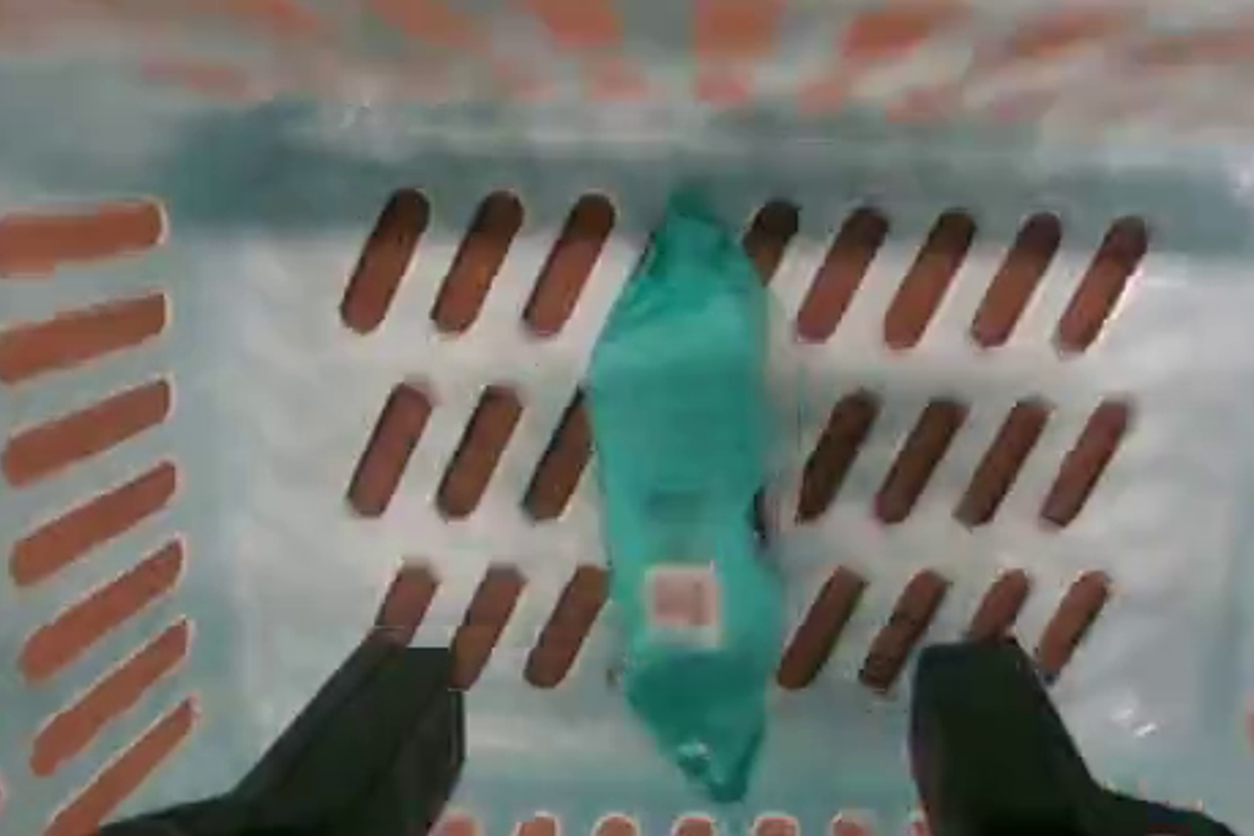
Before the grasp: does the teal chip packet fit within a 18 mm grip aperture? nope
Pick the farther one: the basket or the teal chip packet. the basket
How long is the teal chip packet, measured along its longest visible side? Measure in mm. 129 mm
